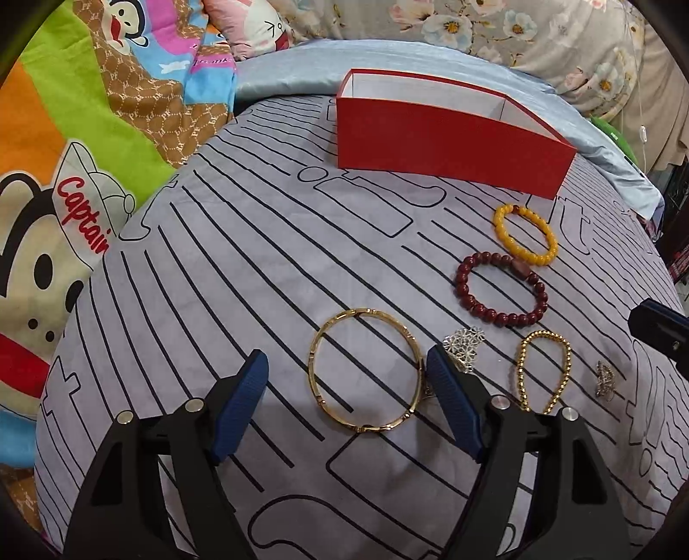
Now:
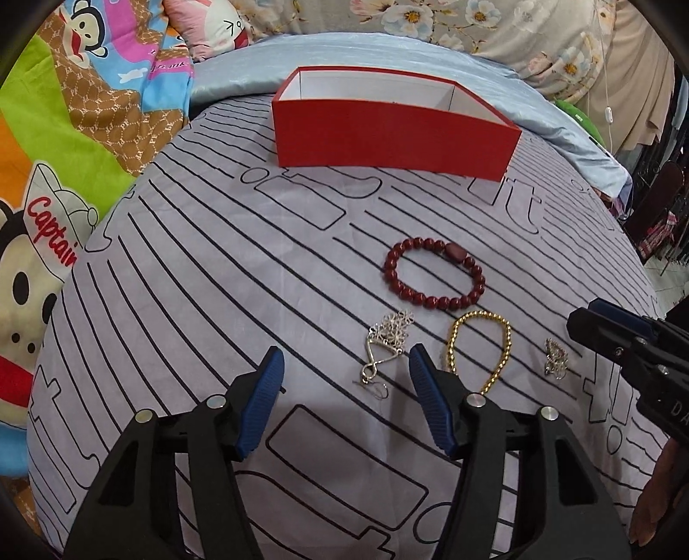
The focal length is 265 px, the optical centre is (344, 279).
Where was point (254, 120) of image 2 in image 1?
[306, 119]
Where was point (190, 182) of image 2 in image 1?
[240, 176]
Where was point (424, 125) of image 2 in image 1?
[488, 137]
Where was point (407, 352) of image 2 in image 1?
[476, 369]
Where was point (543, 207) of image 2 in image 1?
[592, 228]
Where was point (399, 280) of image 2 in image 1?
[471, 295]
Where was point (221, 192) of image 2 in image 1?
[277, 189]
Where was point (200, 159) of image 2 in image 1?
[250, 153]
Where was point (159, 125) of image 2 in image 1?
[202, 118]
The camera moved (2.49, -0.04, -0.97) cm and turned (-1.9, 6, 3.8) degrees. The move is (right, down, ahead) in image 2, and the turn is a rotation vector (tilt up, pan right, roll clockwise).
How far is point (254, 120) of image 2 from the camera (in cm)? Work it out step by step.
Same point in image 1: (306, 119)
Lens distortion: too large to triangulate
Estimated depth ≈ 28.2 cm
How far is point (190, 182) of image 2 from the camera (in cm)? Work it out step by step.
Same point in image 1: (240, 176)
Lens distortion: too large to triangulate
Estimated depth ≈ 20.3 cm
